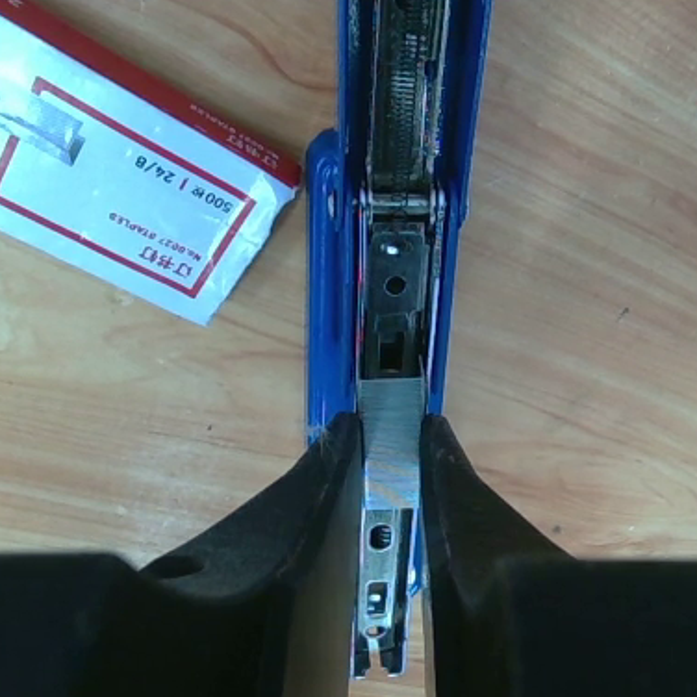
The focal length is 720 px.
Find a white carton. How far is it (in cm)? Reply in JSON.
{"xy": [6, 119], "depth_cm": 12.6}
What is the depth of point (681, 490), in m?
0.228
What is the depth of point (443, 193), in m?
0.132
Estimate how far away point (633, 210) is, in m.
0.168
